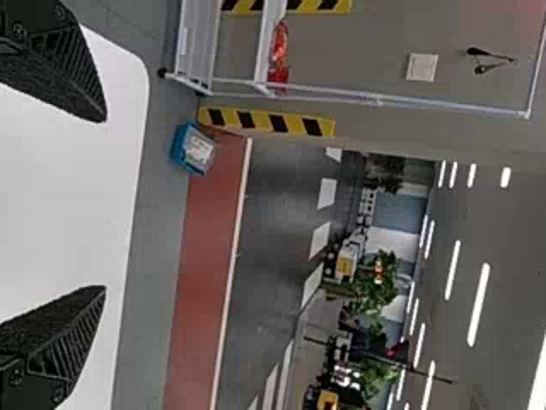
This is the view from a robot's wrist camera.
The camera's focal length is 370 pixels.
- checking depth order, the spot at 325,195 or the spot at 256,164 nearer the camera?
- The spot at 256,164 is closer.
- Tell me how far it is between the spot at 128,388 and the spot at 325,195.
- I get 5.57 m.
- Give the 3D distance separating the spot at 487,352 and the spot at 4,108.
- approx 5.95 m
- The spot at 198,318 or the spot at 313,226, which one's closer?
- The spot at 198,318, it seems.
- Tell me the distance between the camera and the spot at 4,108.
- Roughly 0.29 m.
